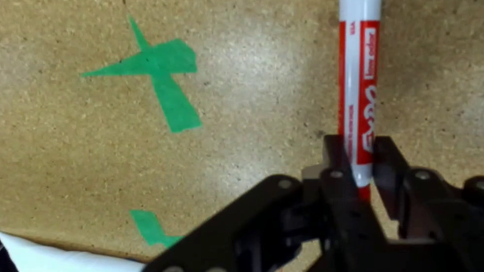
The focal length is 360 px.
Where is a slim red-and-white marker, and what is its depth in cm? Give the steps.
Pixel: (359, 81)
Endpoints: (338, 88), (376, 88)
Apparent span = 376 - 338 = 38 px
Actual span: about 1.6 cm
Distance = focal length * actual span / apparent span = 360 * 1.6 / 38 = 15.2 cm
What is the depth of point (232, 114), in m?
0.217
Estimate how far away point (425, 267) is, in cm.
8.7
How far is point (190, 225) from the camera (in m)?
0.289
